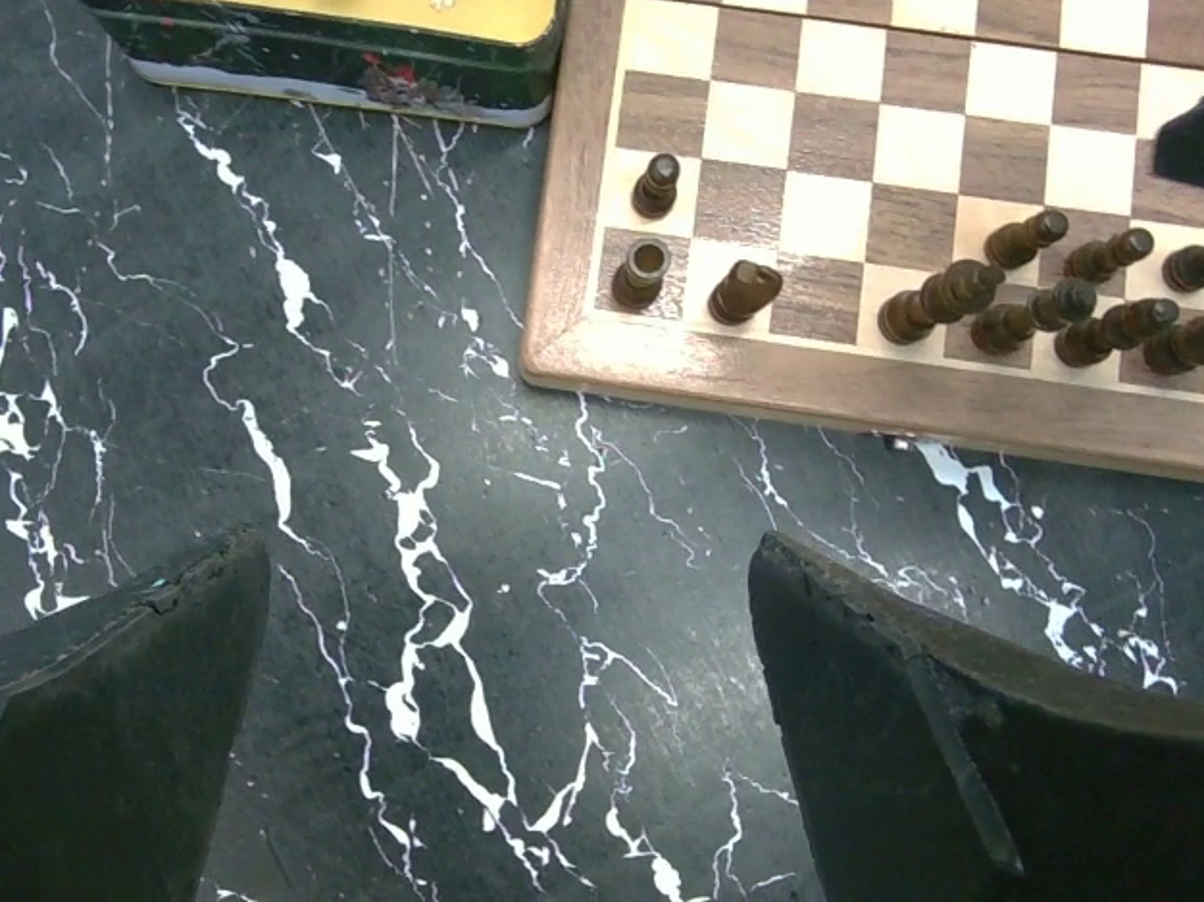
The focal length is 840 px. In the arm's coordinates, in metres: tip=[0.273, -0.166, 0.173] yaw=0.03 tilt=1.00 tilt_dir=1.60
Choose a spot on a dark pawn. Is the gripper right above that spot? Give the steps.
Dark pawn: at (656, 185)
Spot straight below the gripper: (510, 550)
Gap right in the image ~ 0.048 m
Gap up in the image ~ 0.118 m
Image right, in the arm's axes = (cos(yaw), sin(yaw)) = (cos(0.03), sin(0.03)) = (1.000, 0.030)
Image up, in the arm's axes = (-sin(yaw), cos(yaw)) = (-0.030, 1.000)
Move = gap right * image right + gap up * image up = 0.048 * (1.000, 0.030) + 0.118 * (-0.030, 1.000) = (0.044, 0.119) m
Target = tip + move = (0.273, -0.166) + (0.044, 0.119) = (0.317, -0.047) m
Distance to move = sqrt(0.044**2 + 0.119**2) = 0.127 m
Lined up (within 0.02 m)? 0.127 >= 0.02, so no
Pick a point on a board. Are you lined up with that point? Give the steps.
Board: at (872, 141)
Spot straight below the gripper: (510, 550)
Gap right in the image ~ 0.128 m
Gap up in the image ~ 0.144 m
Image right, in the arm's axes = (cos(yaw), sin(yaw)) = (cos(0.03), sin(0.03)) = (1.000, 0.030)
Image up, in the arm's axes = (-sin(yaw), cos(yaw)) = (-0.030, 1.000)
Move = gap right * image right + gap up * image up = 0.128 * (1.000, 0.030) + 0.144 * (-0.030, 1.000) = (0.124, 0.148) m
Target = tip + move = (0.273, -0.166) + (0.124, 0.148) = (0.397, -0.018) m
Distance to move = sqrt(0.124**2 + 0.148**2) = 0.193 m
Lined up (within 0.02 m)? 0.193 >= 0.02, so no
